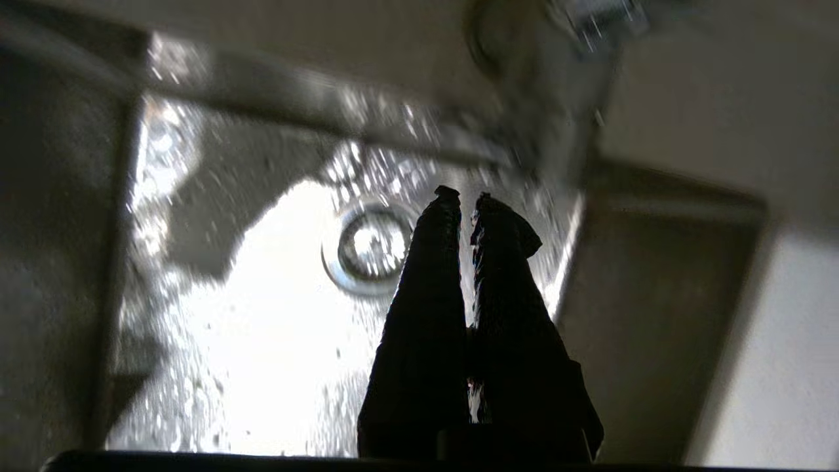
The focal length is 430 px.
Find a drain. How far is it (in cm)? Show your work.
Pixel: (368, 240)
Edges: (350, 292), (381, 200)
Size in the image = sqrt((381 - 350)^2 + (292 - 200)^2) = 97 px
Actual size: about 10.8 cm
Depth = focal length * actual size / size in the image = 430 * 10.8 / 97 = 47.9 cm
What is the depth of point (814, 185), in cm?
31.7
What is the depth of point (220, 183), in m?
0.421
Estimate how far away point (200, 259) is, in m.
0.428
